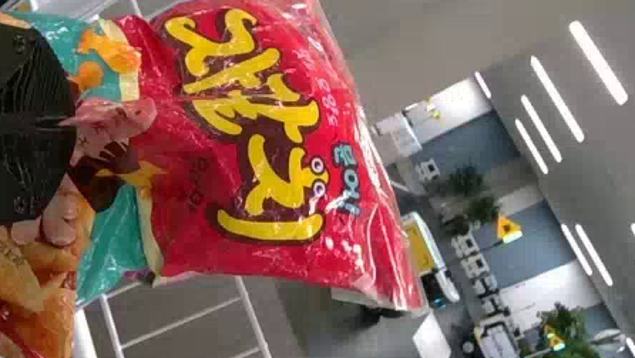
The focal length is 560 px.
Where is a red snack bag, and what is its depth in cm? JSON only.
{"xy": [261, 177], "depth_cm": 21.0}
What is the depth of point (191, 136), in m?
0.205
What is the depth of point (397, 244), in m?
0.247
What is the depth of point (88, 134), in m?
0.201
